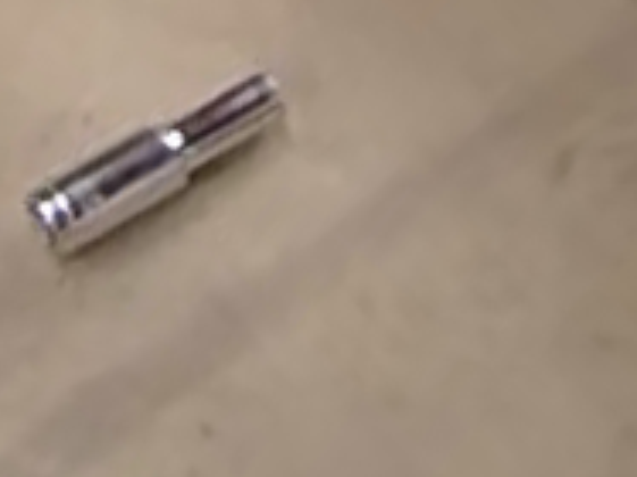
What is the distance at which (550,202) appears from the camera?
563 millimetres

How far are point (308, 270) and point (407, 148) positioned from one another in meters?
0.047

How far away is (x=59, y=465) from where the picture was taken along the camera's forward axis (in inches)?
20.44

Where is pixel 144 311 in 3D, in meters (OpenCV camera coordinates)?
(-0.049, 0.021, 0.538)

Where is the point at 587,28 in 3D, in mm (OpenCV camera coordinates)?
(81, -63, 586)

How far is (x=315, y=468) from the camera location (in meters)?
0.529

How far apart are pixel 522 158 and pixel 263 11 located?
0.088m

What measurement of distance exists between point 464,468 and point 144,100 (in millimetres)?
139

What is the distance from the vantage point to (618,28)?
0.588 meters

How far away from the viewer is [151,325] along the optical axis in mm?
537

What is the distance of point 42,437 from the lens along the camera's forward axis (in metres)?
0.521

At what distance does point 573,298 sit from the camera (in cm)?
55.6

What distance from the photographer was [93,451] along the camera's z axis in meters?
0.522

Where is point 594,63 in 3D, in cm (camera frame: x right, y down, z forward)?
(8.2, -5.2, 58.1)

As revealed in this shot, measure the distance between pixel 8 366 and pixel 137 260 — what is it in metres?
0.048

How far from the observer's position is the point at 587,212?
0.564m
